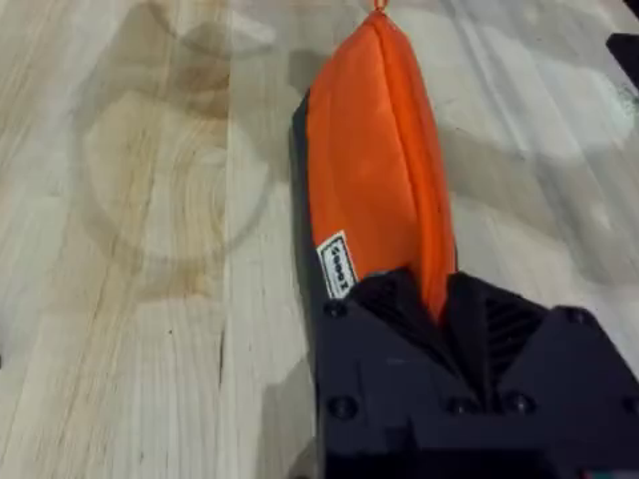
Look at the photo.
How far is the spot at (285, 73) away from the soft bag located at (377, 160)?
8.0 in
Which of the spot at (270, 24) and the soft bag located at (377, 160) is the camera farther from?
The spot at (270, 24)
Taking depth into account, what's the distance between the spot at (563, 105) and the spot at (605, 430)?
15.9 in
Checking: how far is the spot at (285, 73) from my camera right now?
15.5 in
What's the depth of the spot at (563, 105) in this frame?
17.0 in
